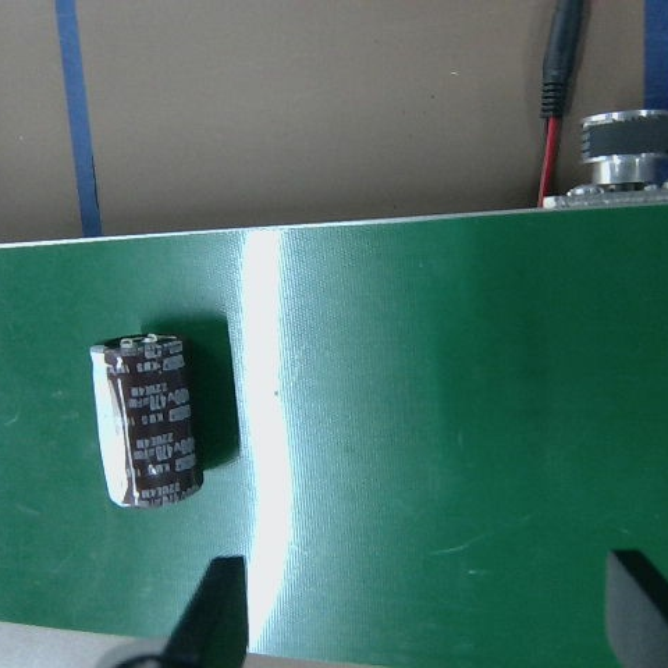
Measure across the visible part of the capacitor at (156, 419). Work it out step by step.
True size ≈ 3.0 cm
Edge pixels: (97, 427), (191, 415)
Apparent size = √((191 − 97)² + (427 − 415)²) = 95 px
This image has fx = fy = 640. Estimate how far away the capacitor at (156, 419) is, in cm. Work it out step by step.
Depth = focal length × true size / apparent size = 640 × 3.0 / 95 = 20.2 cm
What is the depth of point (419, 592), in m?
0.215
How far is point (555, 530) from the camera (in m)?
0.201
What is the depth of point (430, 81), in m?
0.251
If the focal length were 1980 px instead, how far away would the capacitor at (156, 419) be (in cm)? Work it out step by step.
Depth = focal length × true size / apparent size = 1980 × 3.0 / 95 = 62.5 cm
